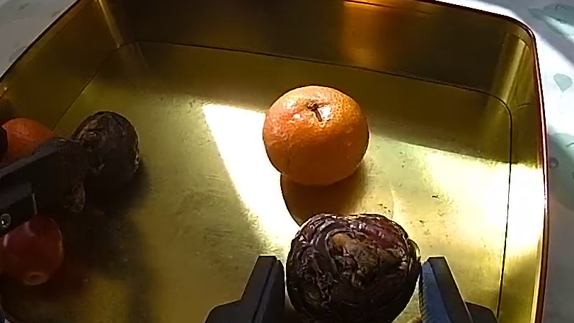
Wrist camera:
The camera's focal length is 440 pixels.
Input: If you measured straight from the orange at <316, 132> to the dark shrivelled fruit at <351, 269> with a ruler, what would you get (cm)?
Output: Looks like 6.8 cm.
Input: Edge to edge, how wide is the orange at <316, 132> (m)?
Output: It measures about 0.041 m.
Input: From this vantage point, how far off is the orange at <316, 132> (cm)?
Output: Roughly 15.9 cm from the viewpoint.
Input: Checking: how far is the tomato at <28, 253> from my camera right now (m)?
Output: Around 0.134 m.
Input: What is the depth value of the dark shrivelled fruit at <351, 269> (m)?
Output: I'd estimate 0.102 m.
